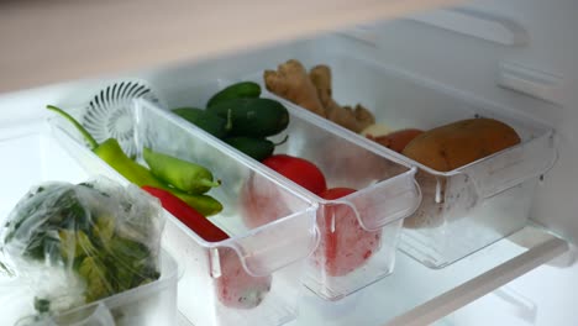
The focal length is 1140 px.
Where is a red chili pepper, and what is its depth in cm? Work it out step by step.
Pixel: (230, 261)
Endpoints: (147, 185), (258, 304)
Size in the image = √((258 - 147)² + (304 - 185)²) = 163 px
True size ≈ 11.0 cm
Distance = focal length × true size / size in the image = 1140 × 11.0 / 163 = 76.9 cm
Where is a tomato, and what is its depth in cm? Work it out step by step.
Pixel: (343, 237)
Endpoints: (336, 188), (347, 273)
Size in the image = √((347 - 336)² + (273 - 188)²) = 86 px
True size ≈ 6.1 cm
Distance = focal length × true size / size in the image = 1140 × 6.1 / 86 = 80.9 cm
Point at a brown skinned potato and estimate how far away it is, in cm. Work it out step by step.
Pixel: (451, 158)
Endpoints: (404, 226), (489, 119)
Size in the image = √((489 - 404)² + (226 - 119)²) = 137 px
True size ≈ 10.5 cm
Distance = focal length × true size / size in the image = 1140 × 10.5 / 137 = 87.4 cm
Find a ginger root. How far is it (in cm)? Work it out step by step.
Pixel: (315, 94)
Endpoints: (266, 71), (372, 124)
Size in the image = √((372 - 266)² + (124 - 71)²) = 119 px
True size ≈ 10.3 cm
Distance = focal length × true size / size in the image = 1140 × 10.3 / 119 = 98.7 cm
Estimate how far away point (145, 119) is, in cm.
94.8
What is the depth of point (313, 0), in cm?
63.5
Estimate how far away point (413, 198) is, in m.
0.828
